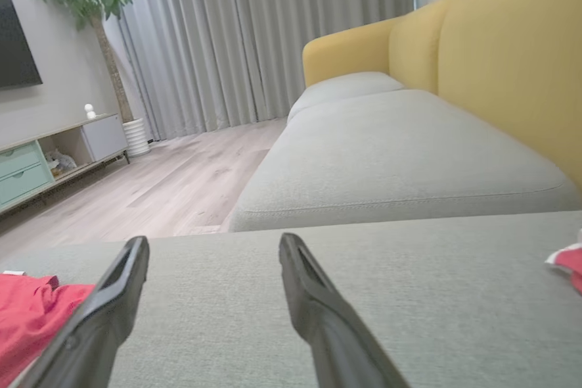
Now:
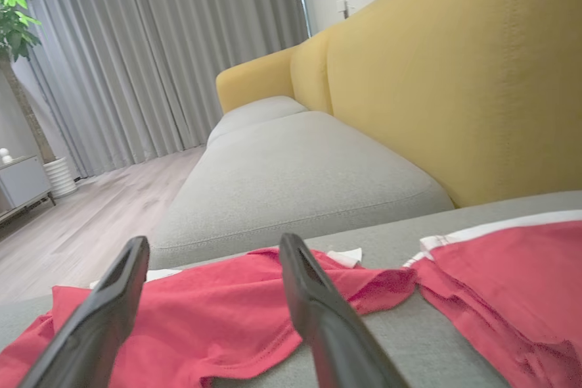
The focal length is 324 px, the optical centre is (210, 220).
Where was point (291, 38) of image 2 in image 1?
[393, 8]
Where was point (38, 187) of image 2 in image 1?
[116, 145]
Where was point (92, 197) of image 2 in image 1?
[163, 160]
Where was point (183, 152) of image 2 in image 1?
[256, 124]
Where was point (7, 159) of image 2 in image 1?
[91, 115]
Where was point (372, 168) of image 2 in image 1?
[495, 154]
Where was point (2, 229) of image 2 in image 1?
[82, 180]
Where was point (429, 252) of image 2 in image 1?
out of view
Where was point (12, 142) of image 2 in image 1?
[96, 99]
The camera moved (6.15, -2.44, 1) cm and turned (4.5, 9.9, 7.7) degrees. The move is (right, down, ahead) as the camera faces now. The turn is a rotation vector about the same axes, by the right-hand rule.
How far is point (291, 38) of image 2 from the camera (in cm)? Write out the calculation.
Match in image 1: (393, 8)
Lens distortion: small
Corrected for the turn = (393, 8) rotated by (-4.5, -9.9, -7.7) degrees = (295, 39)
Parallax in x = 295 - 291 = 4 px, too small to triangulate
Estimated depth: about 315.5 cm
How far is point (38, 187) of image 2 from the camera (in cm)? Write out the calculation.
Match in image 1: (116, 145)
Lens distortion: small
Corrected for the turn = (116, 145) rotated by (-4.5, -9.9, -7.7) degrees = (45, 185)
Parallax in x = 45 - 38 = 7 px, too small to triangulate
Estimated depth: about 278.1 cm
